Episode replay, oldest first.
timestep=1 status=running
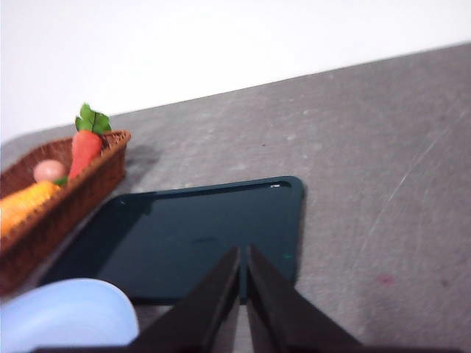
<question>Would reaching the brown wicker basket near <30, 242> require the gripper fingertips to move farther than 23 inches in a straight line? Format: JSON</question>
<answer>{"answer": false}</answer>
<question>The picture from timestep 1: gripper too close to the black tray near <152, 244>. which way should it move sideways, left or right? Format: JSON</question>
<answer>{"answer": "right"}</answer>
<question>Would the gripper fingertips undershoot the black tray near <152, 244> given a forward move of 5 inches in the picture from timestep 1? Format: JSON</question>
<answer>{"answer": true}</answer>
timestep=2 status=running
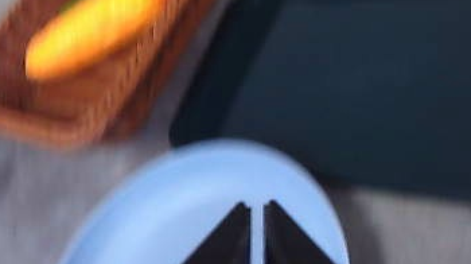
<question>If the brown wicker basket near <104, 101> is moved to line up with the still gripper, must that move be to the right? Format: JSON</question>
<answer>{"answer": true}</answer>
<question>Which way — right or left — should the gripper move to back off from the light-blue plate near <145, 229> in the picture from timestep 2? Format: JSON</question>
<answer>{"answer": "right"}</answer>
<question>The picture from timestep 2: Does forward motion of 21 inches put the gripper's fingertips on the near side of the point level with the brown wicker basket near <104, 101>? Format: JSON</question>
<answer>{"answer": false}</answer>
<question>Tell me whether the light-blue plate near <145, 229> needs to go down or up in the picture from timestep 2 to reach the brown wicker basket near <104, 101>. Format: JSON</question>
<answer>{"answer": "up"}</answer>
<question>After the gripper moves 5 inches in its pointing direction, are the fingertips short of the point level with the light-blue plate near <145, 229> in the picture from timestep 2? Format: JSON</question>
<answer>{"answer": true}</answer>
